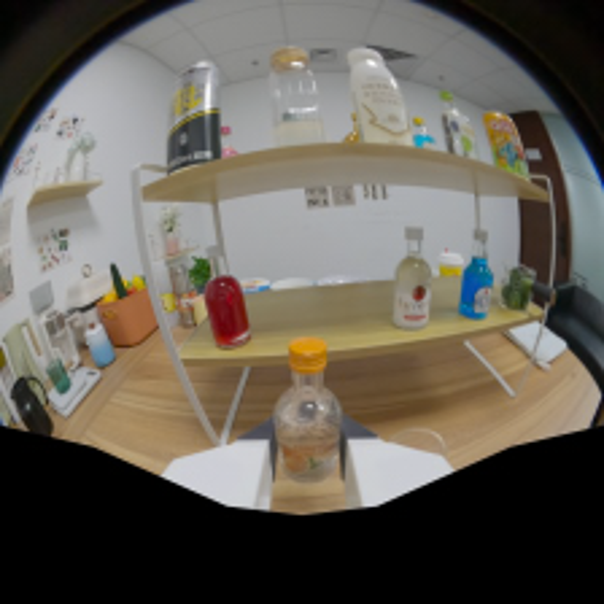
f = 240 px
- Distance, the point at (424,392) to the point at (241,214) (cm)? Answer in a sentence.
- From the point at (424,392) to the point at (241,214) it is 194.9 centimetres.
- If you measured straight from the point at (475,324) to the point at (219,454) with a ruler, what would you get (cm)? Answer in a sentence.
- The point at (475,324) and the point at (219,454) are 25.6 centimetres apart.
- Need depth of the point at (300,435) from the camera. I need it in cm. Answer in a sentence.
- The estimated depth of the point at (300,435) from the camera is 9.7 centimetres.
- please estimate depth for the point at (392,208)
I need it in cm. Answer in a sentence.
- Measured from the camera, the point at (392,208) is 184.6 centimetres away.
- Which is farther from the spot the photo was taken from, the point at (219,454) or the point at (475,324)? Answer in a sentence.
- From the camera's viewpoint, the farther of the point at (219,454) and the point at (475,324) is the point at (475,324).
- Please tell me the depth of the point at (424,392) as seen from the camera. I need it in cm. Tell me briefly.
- The point at (424,392) sits 32.9 centimetres from the camera.
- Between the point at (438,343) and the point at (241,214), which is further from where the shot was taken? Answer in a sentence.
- Seen from the camera, of the point at (241,214) and the point at (438,343) the further one is the point at (241,214).
